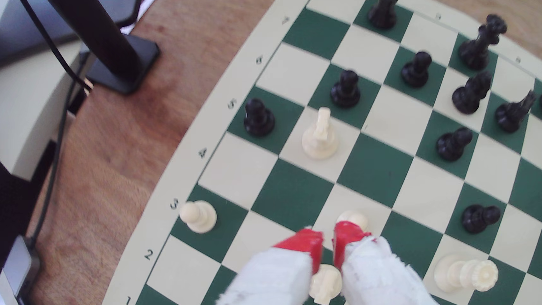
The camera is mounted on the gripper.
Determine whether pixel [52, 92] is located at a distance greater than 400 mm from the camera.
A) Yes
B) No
B
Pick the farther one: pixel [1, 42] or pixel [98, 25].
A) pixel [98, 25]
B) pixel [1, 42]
B
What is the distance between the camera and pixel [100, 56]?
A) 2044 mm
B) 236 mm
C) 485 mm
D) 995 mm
B
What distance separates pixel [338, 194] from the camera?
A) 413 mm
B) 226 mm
B
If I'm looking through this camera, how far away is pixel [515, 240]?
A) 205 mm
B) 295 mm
A
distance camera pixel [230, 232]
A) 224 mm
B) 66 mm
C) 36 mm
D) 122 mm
A
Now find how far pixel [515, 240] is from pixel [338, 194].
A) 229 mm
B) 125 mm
B
